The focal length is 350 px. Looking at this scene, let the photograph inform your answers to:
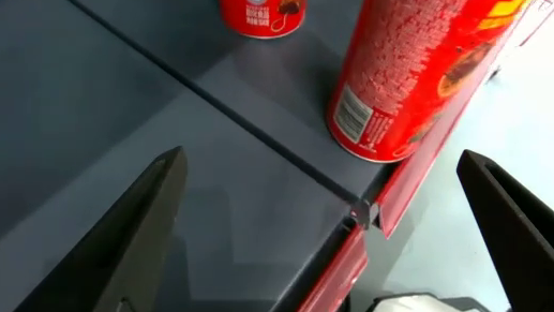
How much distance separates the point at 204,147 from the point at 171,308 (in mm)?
97

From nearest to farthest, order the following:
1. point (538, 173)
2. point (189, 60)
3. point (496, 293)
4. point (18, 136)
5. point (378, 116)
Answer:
point (378, 116) → point (18, 136) → point (189, 60) → point (496, 293) → point (538, 173)

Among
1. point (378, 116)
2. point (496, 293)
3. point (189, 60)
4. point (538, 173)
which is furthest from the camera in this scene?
point (538, 173)

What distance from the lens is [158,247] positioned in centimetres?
10.1

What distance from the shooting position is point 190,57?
26.7cm

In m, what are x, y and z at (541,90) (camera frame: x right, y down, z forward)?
(1.197, -0.296, 1.543)

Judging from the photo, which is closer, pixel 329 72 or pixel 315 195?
pixel 315 195

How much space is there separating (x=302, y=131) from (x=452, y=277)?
111.0cm

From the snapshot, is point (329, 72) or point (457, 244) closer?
point (329, 72)

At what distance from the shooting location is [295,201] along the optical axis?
211mm

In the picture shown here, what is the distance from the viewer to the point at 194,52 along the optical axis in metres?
0.27

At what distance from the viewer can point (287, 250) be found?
0.637 feet

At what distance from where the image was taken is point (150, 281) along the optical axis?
0.313 feet

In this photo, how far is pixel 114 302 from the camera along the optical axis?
0.250 feet

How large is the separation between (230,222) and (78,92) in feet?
0.45

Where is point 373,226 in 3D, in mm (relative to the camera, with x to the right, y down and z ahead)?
(64, 47, 227)

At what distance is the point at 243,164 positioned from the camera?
8.79 inches

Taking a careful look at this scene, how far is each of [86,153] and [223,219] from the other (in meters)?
0.09

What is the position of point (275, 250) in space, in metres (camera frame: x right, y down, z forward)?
(0.000, 0.053, 0.194)

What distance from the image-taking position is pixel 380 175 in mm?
224

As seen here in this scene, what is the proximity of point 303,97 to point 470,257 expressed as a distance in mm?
1159

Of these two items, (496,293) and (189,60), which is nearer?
(189,60)

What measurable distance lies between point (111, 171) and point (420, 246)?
3.746ft
